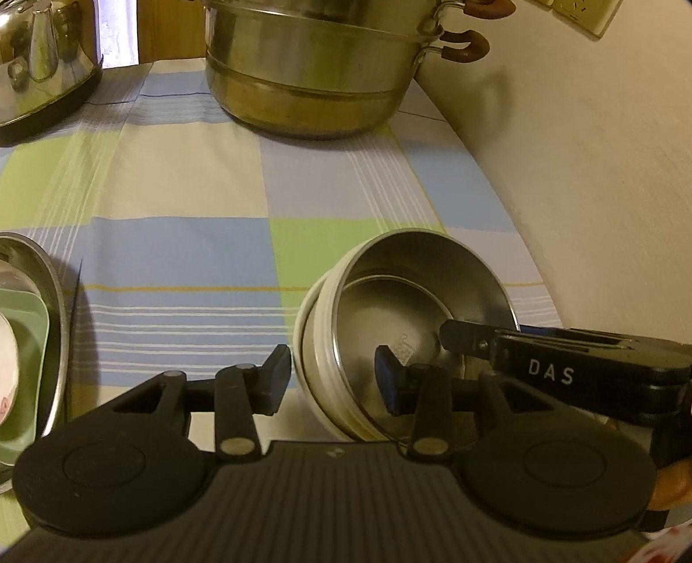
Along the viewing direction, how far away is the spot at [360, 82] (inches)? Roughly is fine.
Roughly 11 inches from the viewpoint.

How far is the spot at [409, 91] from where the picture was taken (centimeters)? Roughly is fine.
I'd estimate 48 centimeters.

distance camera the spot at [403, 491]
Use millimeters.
Looks like 49 millimeters.

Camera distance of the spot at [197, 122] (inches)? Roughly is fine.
12 inches, roughly.

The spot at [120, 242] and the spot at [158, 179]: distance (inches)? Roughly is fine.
I get 3 inches.

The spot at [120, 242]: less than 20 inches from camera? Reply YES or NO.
YES

